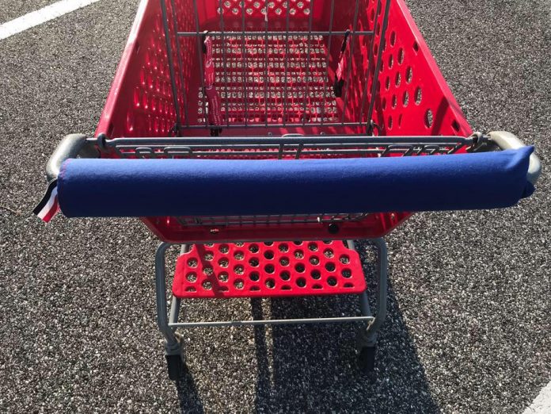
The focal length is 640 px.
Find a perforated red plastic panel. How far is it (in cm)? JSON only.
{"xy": [267, 270], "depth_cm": 116.3}
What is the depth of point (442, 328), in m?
1.20
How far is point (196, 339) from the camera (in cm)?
116.7
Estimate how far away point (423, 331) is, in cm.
119.3
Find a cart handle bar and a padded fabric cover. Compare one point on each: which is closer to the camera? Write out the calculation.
Cart handle bar: pixel (89, 151), depth: about 74.5 cm
Padded fabric cover: pixel (291, 186), depth: about 65.6 cm
Comparison: 65.6 < 74.5
Closer: padded fabric cover
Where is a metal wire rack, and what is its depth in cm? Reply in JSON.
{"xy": [285, 145], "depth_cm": 77.3}
